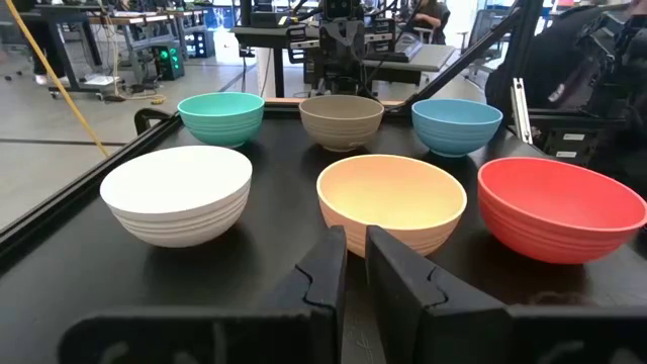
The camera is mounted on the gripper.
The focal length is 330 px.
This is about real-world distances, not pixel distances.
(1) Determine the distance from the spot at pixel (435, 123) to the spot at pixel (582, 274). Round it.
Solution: The distance separating the spot at pixel (435, 123) and the spot at pixel (582, 274) is roughly 28cm.
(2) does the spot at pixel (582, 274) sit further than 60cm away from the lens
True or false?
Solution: false
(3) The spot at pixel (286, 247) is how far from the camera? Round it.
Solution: In camera coordinates, the spot at pixel (286, 247) has a depth of 36cm.
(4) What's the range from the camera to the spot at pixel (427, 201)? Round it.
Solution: From the lens, the spot at pixel (427, 201) is about 37cm away.
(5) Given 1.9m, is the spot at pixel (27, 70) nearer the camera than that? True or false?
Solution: false
